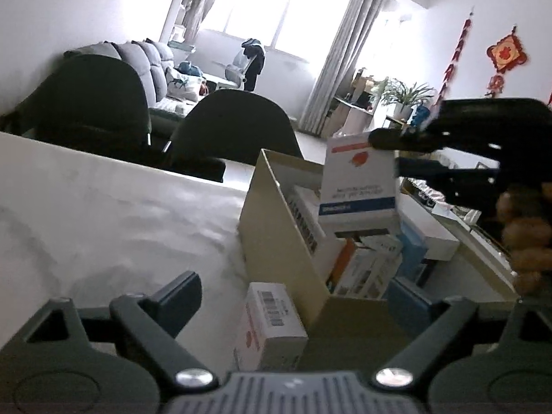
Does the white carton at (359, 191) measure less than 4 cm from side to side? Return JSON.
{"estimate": false}
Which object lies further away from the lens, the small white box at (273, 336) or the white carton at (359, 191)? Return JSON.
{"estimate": "white carton"}
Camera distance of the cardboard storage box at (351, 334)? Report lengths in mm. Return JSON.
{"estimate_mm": 220}
